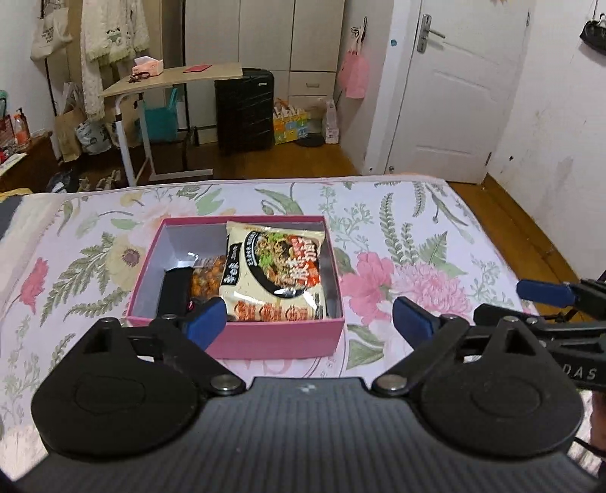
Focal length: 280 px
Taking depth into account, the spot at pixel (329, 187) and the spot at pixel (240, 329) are 51 centimeters apart.
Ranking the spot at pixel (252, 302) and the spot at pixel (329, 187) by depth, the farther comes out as the spot at pixel (329, 187).
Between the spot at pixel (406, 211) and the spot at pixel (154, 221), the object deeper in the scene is the spot at pixel (406, 211).
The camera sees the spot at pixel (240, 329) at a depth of 33 centimeters.
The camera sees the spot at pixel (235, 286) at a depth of 35 centimeters.
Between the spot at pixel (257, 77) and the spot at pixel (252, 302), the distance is 153 centimeters.
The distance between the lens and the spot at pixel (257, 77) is 147 centimeters.
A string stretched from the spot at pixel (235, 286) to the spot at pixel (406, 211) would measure 51 centimeters.
